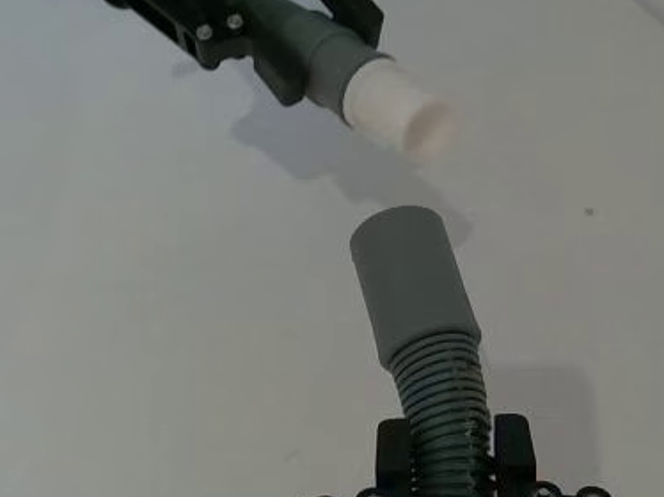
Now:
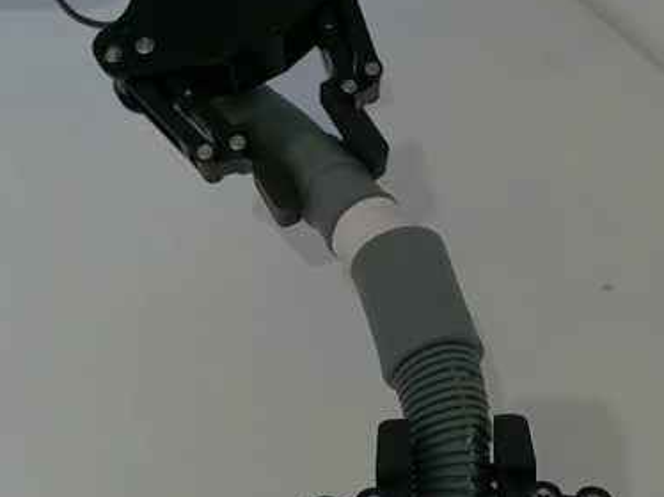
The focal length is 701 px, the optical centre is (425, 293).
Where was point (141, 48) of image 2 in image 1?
out of view
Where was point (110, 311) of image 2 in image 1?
[91, 238]
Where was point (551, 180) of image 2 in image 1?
[530, 109]
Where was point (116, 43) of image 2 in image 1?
out of view
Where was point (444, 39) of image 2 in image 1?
out of view
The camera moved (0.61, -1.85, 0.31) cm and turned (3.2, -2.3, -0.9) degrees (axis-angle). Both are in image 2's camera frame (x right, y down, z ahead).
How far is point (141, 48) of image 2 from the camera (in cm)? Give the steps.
Same point in image 1: out of view, so can't triangulate
Estimated depth ≈ 18.6 cm
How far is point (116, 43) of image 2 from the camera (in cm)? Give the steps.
Same point in image 1: out of view, so can't triangulate
Estimated depth ≈ 18.5 cm
